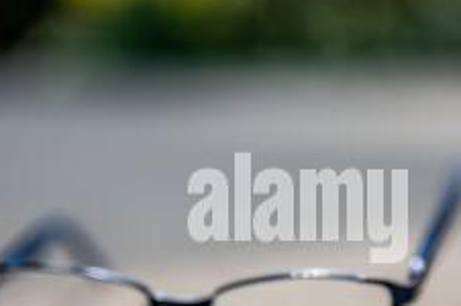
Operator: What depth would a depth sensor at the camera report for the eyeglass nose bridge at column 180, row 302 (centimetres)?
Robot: 56.3 cm.
